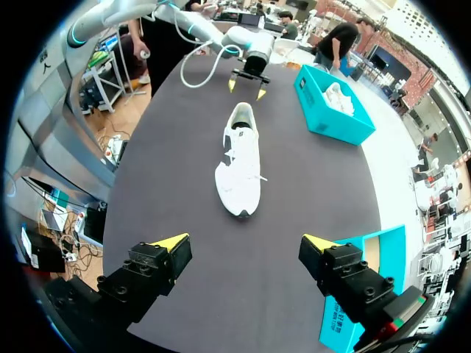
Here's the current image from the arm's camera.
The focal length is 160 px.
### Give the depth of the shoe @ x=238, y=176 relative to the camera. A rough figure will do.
It's roughly 35 cm from the lens.

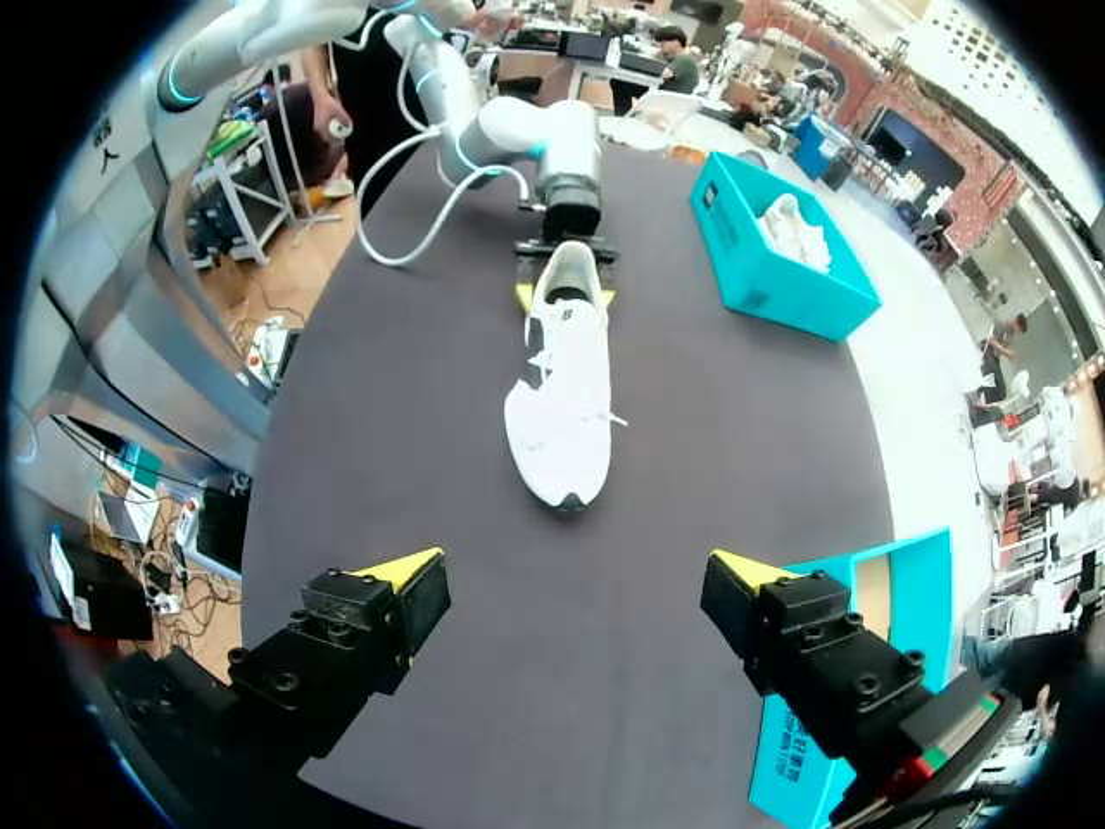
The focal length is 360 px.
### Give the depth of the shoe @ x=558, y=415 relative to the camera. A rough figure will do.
It's roughly 35 cm from the lens.

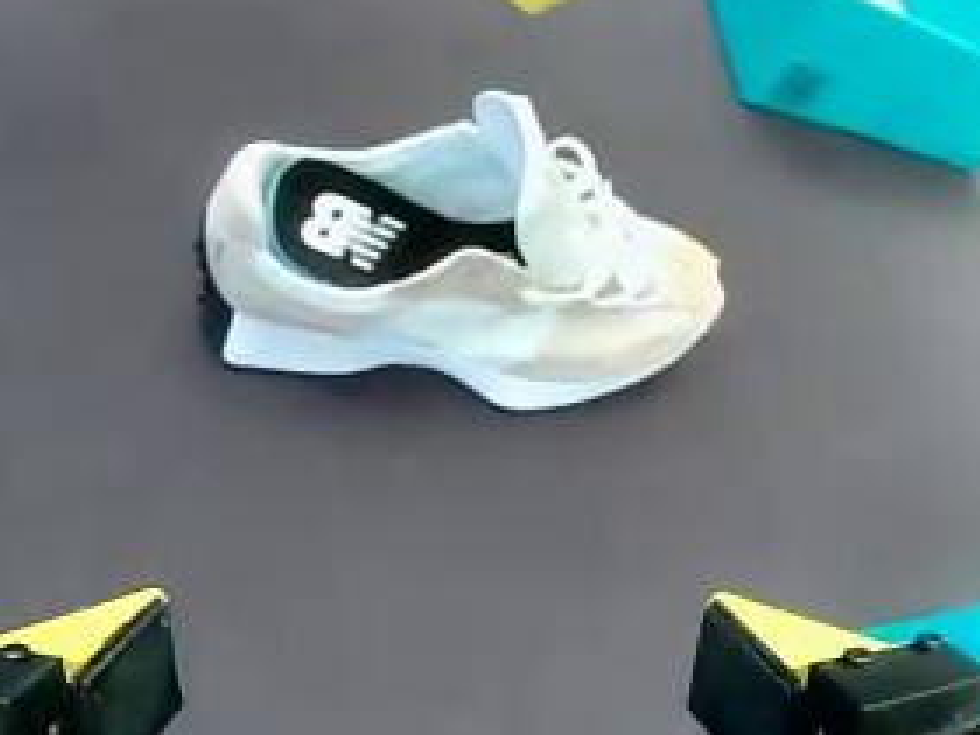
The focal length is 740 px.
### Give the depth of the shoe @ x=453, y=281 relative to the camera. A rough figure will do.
It's roughly 31 cm from the lens.

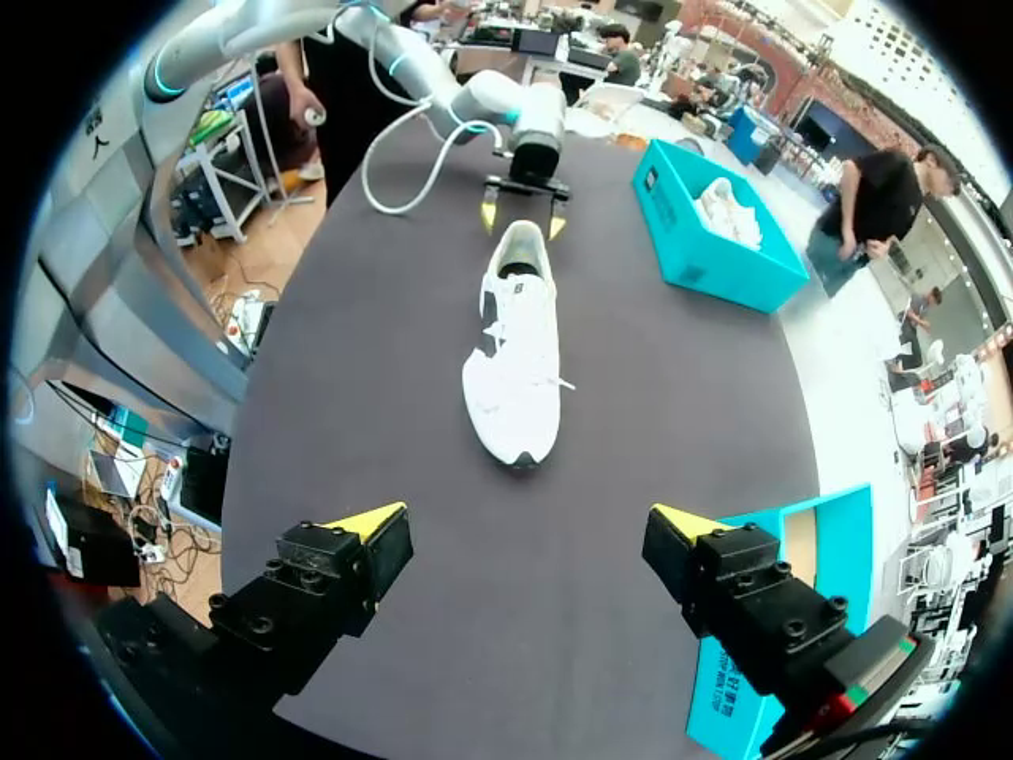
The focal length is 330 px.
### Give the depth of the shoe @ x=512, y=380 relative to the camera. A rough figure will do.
It's roughly 35 cm from the lens.

